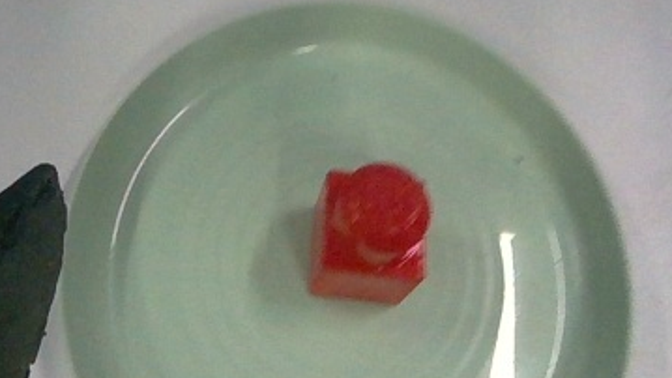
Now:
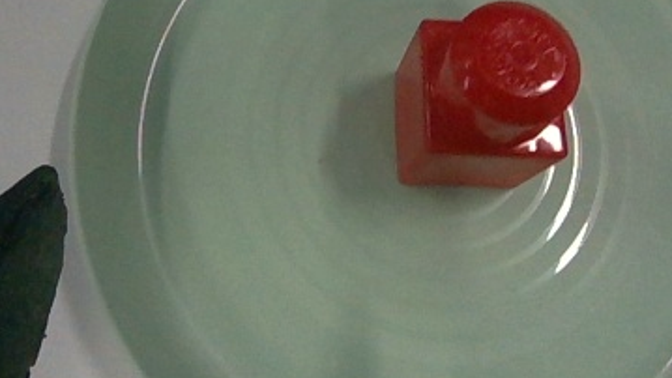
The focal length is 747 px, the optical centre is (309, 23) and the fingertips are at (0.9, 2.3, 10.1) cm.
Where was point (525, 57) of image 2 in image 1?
[392, 203]
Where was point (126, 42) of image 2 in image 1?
[109, 170]
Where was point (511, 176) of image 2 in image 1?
[389, 294]
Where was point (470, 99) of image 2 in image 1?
[354, 232]
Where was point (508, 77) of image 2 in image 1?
[380, 217]
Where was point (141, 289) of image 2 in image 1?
[101, 362]
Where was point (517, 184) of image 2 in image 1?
[397, 301]
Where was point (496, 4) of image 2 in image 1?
[378, 163]
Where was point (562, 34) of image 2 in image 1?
[420, 189]
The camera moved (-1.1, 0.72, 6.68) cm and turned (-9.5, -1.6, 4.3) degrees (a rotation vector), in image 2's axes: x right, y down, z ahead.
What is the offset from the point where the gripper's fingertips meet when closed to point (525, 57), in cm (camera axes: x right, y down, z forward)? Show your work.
Same point in image 1: (392, 203)
Lens distortion: small
With the camera's turn undone = (392, 203) rotated by (9.5, 1.6, -4.3) degrees = (419, 69)
Disparity in x = 419 - 525 = -106 px
Pixels from centre = 419 - 309 = 110 px
Depth = (focal length * move right - pixels from centre * move ahead) / disparity = (747 * (-1.1) - 110 * 6.68) / (-106) = (-821.7 - 734.8) / (-106) = -1556.5 / (-106) = 14.7 cm
Right of the camera = (x - centre x) * depth / focal length = (525 - 309) * 14.7 / 747 = 4.3 cm
Down from the camera = (y - centre y) * depth / focal length = (57 - 23) * 14.7 / 747 = 0.7 cm
From the fingertips = (right, down, depth) - fingertips = (4.3, 0.7, 14.7) - (0.9, 2.3, 10.1) = (3.4, -1.6, 4.6) cm
Between the fingers? no
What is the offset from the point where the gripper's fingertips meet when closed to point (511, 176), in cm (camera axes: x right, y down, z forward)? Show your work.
Same point in image 1: (389, 294)
Lens distortion: small
With the camera's turn undone = (389, 294) rotated by (9.5, 1.6, -4.3) degrees = (421, 154)
Disparity in x = 421 - 511 = -90 px
Pixels from centre = 421 - 309 = 112 px
Depth = (focal length * move right - pixels from centre * move ahead) / disparity = (747 * (-1.1) - 112 * 6.68) / (-90) = (-821.7 - 748.16) / (-90) = -1569.86 / (-90) = 17.4 cm
Right of the camera = (x - centre x) * depth / focal length = (511 - 309) * 17.4 / 747 = 4.7 cm
Down from the camera = (y - centre y) * depth / focal length = (176 - 23) * 17.4 / 747 = 3.6 cm
From the fingertips = (right, down, depth) - fingertips = (4.7, 3.6, 17.4) - (0.9, 2.3, 10.1) = (3.8, 1.3, 7.3) cm
Between the fingers? no
